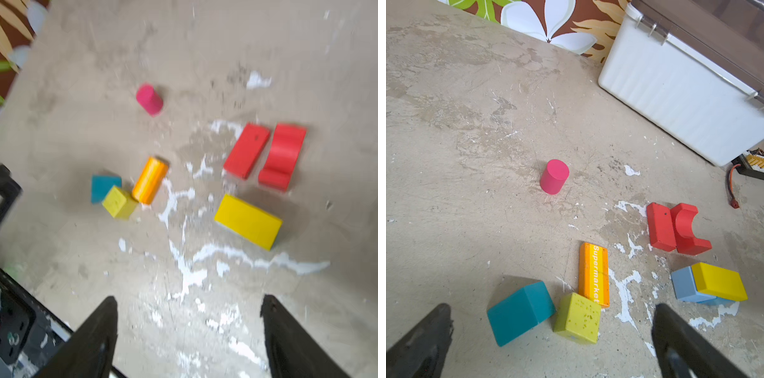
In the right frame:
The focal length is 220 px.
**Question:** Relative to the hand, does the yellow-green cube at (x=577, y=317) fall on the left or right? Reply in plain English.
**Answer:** Right, that's it.

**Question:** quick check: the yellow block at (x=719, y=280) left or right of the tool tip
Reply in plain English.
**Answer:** I'd say right.

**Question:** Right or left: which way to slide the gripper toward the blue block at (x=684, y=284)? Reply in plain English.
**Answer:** Right, that's it.

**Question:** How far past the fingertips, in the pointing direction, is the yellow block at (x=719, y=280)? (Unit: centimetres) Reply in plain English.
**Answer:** About 11.2 cm, forward only.

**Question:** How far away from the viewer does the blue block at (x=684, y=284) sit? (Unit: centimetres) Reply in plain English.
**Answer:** Approximately 25.8 cm.

